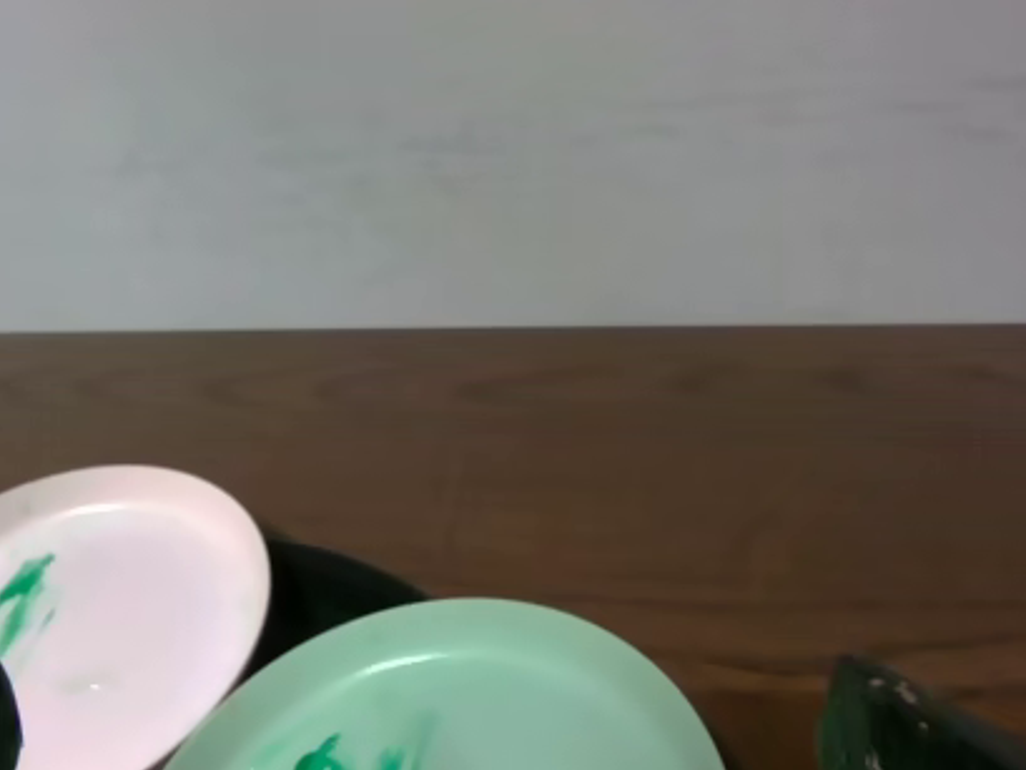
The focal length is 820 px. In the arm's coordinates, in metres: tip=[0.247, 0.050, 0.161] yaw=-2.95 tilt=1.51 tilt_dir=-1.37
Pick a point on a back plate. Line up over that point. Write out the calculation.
Back plate: pixel (63, 620)
Spot straight below the gripper: below the picture
Offset right in the picture: about -0.172 m
Offset up in the picture: about 0.205 m
Picture right, in the arm's axes = (cos(yaw), sin(yaw)) = (cos(-2.95), sin(-2.95)) = (-0.982, -0.190)
Picture up, in the arm's axes = (-sin(yaw), cos(yaw)) = (0.190, -0.982)
Move = offset right * picture right + offset up * picture up = -0.172 * (-0.982, -0.190) + 0.205 * (0.190, -0.982) = (0.208, -0.169) m
New position = tip + move = (0.247, 0.050) + (0.208, -0.169) = (0.455, -0.119) m
Length of the move = sqrt(0.208^2 + (-0.169)^2) = 0.268 m
Lined up already (within 0.02 m)? 0.268 >= 0.02, so no
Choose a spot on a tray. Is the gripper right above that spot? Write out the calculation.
Tray: pixel (339, 585)
Spot straight below the gripper: below the picture
Offset right in the picture: about -0.057 m
Offset up in the picture: about 0.236 m
Picture right, in the arm's axes = (cos(yaw), sin(yaw)) = (cos(-2.95), sin(-2.95)) = (-0.982, -0.190)
Picture up, in the arm's axes = (-sin(yaw), cos(yaw)) = (0.190, -0.982)
Move = offset right * picture right + offset up * picture up = -0.057 * (-0.982, -0.190) + 0.236 * (0.190, -0.982) = (0.101, -0.221) m
New position = tip + move = (0.247, 0.050) + (0.101, -0.221) = (0.348, -0.171) m
Length of the move = sqrt(0.101^2 + (-0.221)^2) = 0.243 m
Lined up (within 0.02 m)? 0.243 >= 0.02, so no
